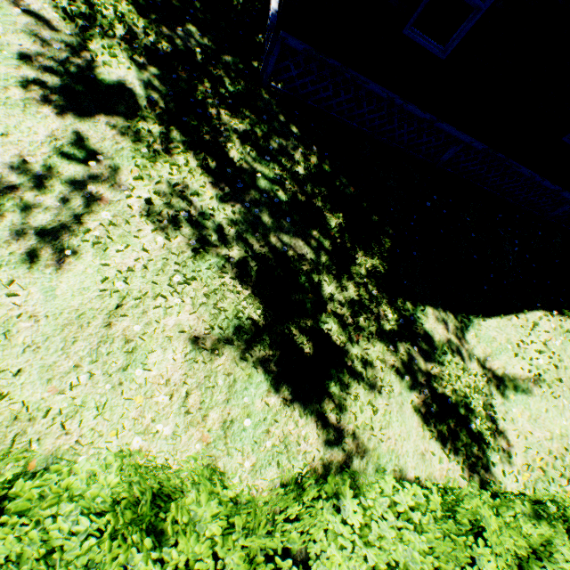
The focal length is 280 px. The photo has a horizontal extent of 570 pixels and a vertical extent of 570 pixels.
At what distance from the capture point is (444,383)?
199 inches

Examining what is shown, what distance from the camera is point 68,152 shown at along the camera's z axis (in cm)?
382

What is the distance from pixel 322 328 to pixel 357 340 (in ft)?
2.16

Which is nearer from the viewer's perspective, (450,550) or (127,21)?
(450,550)

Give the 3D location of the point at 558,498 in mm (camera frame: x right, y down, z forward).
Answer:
(4193, 3266, 4363)

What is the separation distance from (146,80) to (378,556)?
22.0ft

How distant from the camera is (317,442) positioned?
3.75m

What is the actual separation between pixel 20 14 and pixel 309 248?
565 cm

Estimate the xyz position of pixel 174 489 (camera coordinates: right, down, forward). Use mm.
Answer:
(-892, 1644, 2293)

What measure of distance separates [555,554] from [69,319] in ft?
16.9

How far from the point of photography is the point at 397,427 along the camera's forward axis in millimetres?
4324

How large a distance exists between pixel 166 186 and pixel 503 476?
23.7 ft

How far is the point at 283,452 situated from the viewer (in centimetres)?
353

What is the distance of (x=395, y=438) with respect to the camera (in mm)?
4242

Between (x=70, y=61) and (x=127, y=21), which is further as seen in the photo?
(x=127, y=21)

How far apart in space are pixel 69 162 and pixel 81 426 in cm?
328

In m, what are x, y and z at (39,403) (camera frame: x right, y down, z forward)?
(-2.40, 1.16, 2.78)

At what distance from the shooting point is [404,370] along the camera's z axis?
4.79 metres

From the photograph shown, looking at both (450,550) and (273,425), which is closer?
(450,550)

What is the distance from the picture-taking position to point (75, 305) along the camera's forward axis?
321 cm

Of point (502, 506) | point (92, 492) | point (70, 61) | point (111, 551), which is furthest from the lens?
point (70, 61)

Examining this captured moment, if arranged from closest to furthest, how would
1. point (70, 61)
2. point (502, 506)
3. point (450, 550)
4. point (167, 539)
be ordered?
point (167, 539) < point (450, 550) < point (502, 506) < point (70, 61)

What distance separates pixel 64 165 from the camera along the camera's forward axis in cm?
374
